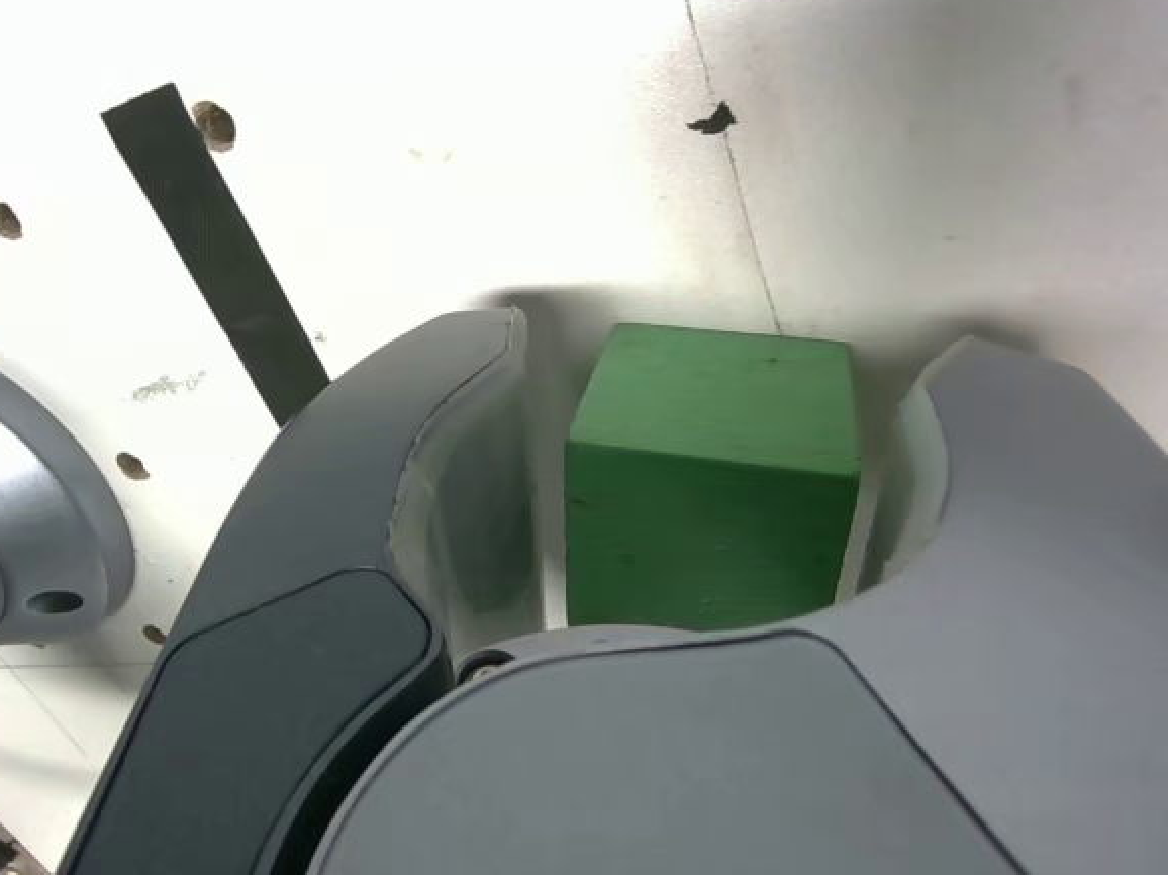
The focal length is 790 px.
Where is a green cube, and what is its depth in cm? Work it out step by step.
Pixel: (712, 445)
Edges: (567, 472), (858, 486)
Size in the image = √((858 - 567)² + (486 - 472)²) = 291 px
Physical size ≈ 3.9 cm
Depth = focal length · physical size / size in the image = 790 · 3.9 / 291 = 10.6 cm
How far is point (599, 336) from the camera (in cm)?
14.7
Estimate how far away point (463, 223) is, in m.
0.143
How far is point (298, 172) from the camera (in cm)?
14.7
